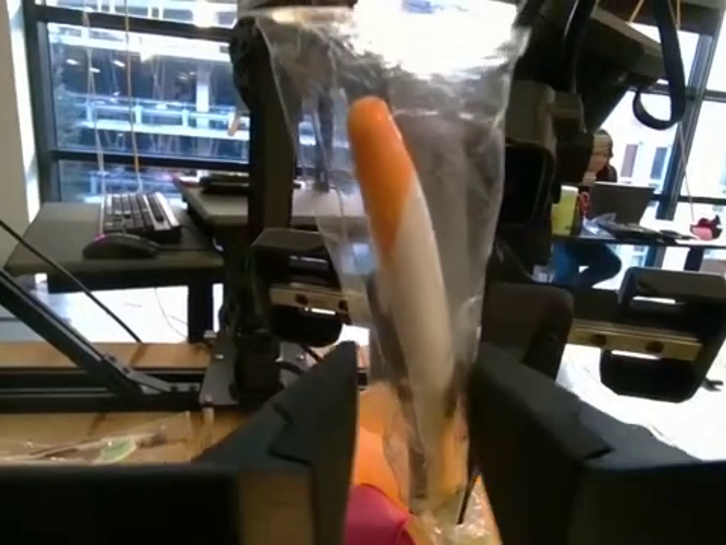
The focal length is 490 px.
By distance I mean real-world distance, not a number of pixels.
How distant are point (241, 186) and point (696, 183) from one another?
4.081m

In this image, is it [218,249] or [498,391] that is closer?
[498,391]

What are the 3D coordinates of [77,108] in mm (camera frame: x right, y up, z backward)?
(-1985, 1143, -3400)

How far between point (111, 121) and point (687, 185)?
4.439 meters

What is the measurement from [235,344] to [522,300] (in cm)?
49.3

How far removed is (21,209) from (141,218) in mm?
2891

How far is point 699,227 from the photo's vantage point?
2.668 meters

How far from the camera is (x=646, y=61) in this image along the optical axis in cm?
21.4

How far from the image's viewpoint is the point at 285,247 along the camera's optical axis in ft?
0.675

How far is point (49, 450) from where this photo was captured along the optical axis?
1.526ft

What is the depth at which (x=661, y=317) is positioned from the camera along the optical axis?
0.611 ft

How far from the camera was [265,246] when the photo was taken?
20.6 cm

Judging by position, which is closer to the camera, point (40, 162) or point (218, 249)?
point (218, 249)

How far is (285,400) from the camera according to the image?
7.4cm

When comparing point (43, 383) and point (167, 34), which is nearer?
point (43, 383)

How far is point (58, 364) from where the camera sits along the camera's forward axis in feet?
2.006

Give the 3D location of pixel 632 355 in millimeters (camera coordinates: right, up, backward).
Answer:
(114, -35, -203)

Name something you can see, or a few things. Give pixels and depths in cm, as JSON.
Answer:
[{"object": "orange-and-white handle", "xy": [409, 348], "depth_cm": 9.4}]
